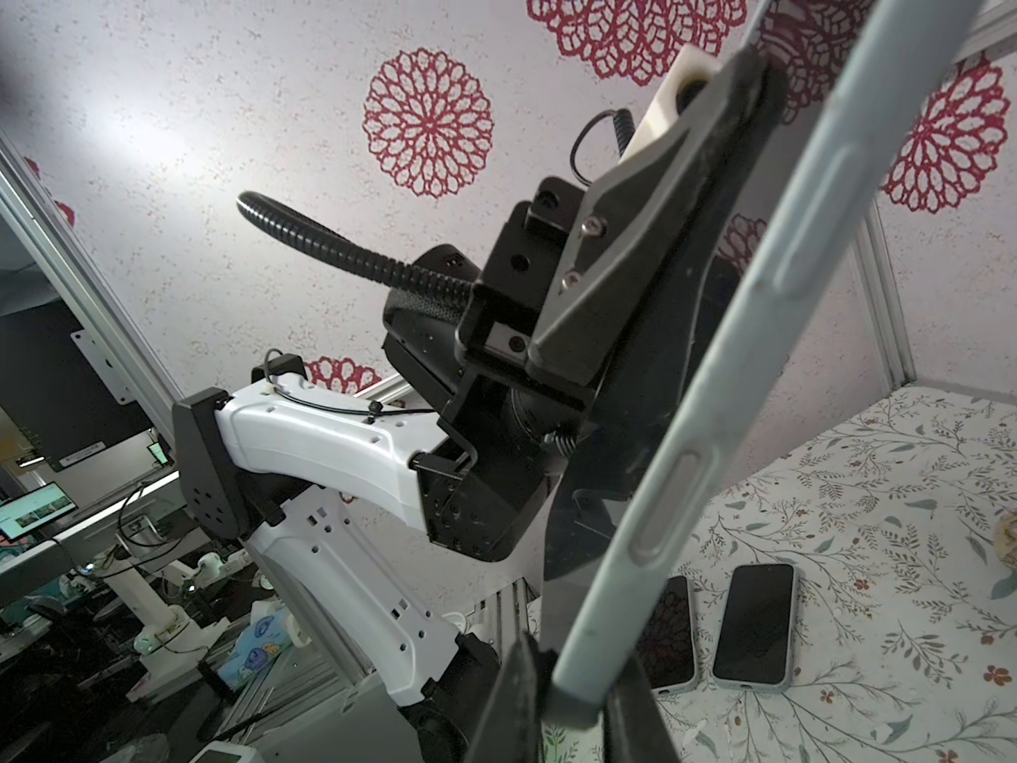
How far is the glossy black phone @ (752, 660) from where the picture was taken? 17.7 inches
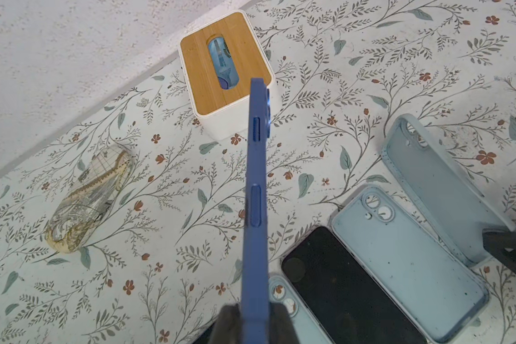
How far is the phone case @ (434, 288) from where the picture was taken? 12.1 inches
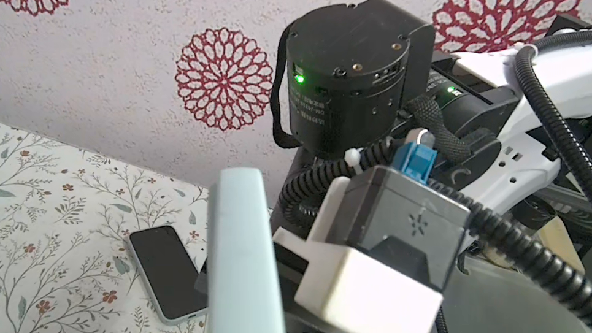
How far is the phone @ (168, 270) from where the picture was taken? 22.1 inches
